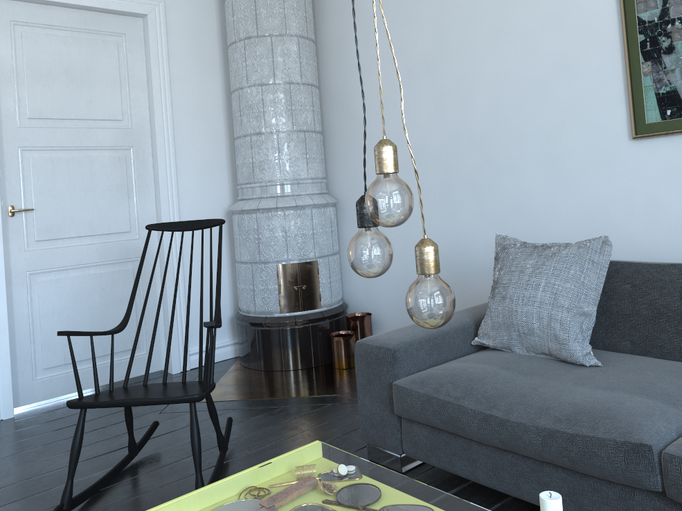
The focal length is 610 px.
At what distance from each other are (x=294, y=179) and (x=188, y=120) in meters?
0.87

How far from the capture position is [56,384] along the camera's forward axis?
3678 millimetres

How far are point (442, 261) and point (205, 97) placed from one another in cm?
199

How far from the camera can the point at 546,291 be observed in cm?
237

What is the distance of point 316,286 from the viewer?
396 centimetres

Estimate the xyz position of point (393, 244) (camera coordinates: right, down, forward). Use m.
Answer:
(0.34, -0.07, 3.90)

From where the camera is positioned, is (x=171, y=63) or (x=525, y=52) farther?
(x=171, y=63)

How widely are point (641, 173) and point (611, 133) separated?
0.22 meters

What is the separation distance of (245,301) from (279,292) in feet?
0.90

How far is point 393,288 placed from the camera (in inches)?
156

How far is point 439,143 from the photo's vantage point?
11.5 feet

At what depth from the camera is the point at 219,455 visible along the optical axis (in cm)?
263

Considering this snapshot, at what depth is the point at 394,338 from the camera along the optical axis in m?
2.46

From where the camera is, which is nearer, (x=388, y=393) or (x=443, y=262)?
(x=388, y=393)

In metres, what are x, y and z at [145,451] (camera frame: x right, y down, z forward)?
(-0.87, 0.86, 2.84)

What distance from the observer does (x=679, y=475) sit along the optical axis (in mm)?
1577

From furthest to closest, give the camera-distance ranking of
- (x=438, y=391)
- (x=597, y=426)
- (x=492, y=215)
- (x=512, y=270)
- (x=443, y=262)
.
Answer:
(x=443, y=262) > (x=492, y=215) > (x=512, y=270) > (x=438, y=391) > (x=597, y=426)

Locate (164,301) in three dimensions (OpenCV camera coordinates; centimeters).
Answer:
(-115, 29, 406)

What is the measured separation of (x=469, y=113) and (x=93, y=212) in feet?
7.69

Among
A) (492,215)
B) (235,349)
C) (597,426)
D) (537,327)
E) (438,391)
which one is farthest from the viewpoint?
(235,349)

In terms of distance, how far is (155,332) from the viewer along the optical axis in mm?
2775

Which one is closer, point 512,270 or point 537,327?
point 537,327

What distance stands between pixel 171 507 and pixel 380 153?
32.1ft
